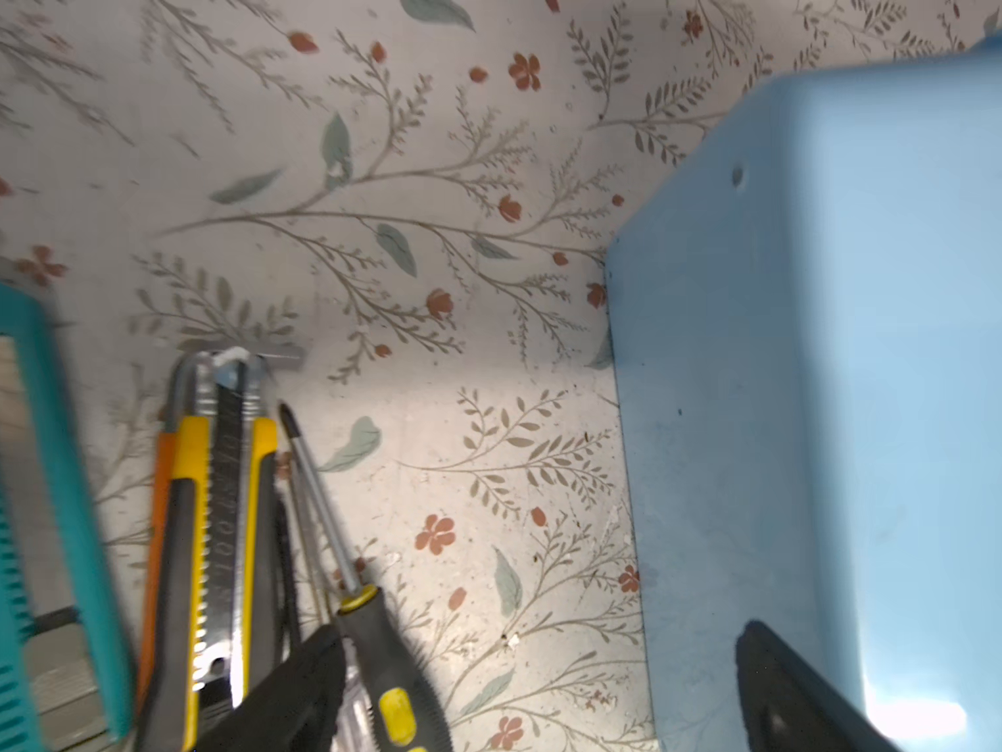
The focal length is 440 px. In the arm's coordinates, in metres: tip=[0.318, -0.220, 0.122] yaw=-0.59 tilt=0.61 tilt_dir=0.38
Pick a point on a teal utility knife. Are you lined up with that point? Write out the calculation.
Teal utility knife: at (50, 659)
Spot straight below the gripper: (444, 526)
Offset right in the image ≈ -0.124 m
Offset up in the image ≈ -0.024 m
Image right, in the arm's axes = (cos(yaw), sin(yaw)) = (cos(-0.59), sin(-0.59)) = (0.831, -0.556)
Image up, in the arm's axes = (-sin(yaw), cos(yaw)) = (0.556, 0.831)
Move = offset right × image right + offset up × image up = -0.124 × (0.831, -0.556) + (-0.024) × (0.556, 0.831) = (-0.116, 0.049) m
Target = tip + move = (0.318, -0.220) + (-0.116, 0.049) = (0.202, -0.171) m
Distance to move = √((-0.116)² + 0.049²) = 0.126 m
Lined up (within 0.02 m)? 0.126 ≥ 0.02, so no
